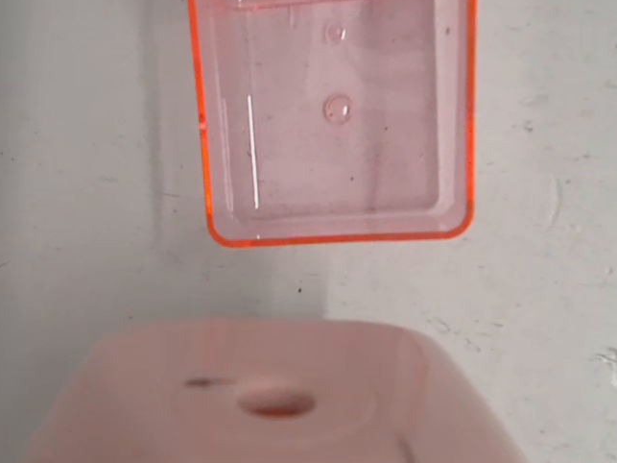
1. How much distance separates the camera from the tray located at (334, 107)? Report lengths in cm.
~15.5 centimetres
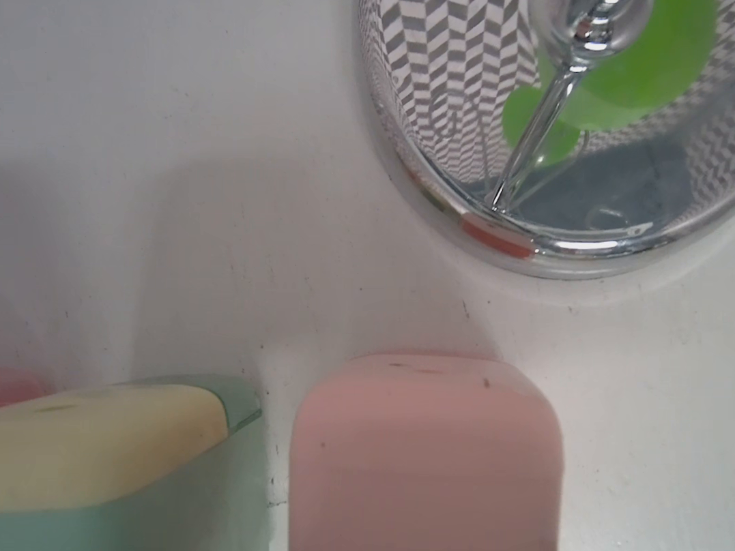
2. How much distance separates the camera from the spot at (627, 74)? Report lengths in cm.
~14.9 centimetres
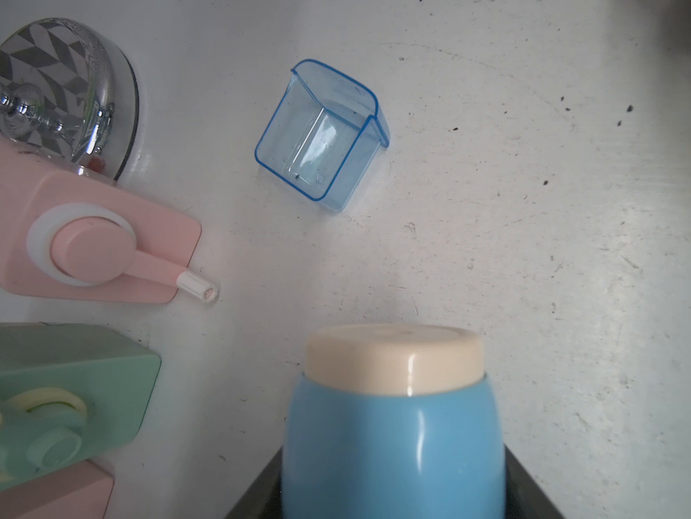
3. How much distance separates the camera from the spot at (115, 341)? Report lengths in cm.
~19.2 centimetres
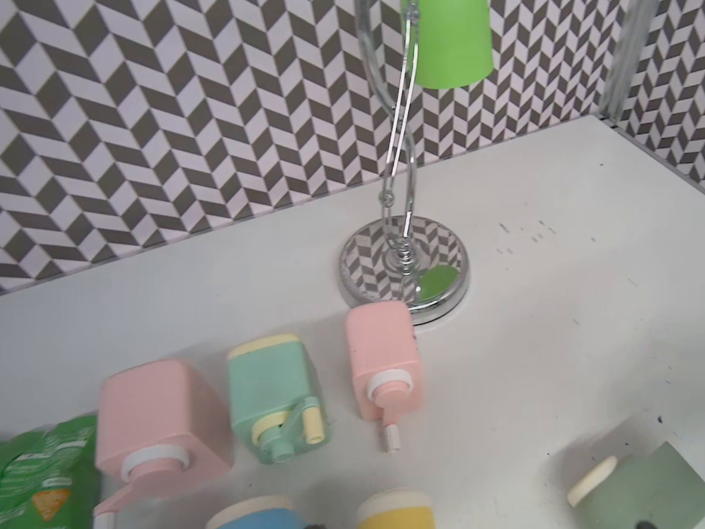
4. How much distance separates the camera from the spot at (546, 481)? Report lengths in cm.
~29.2 centimetres
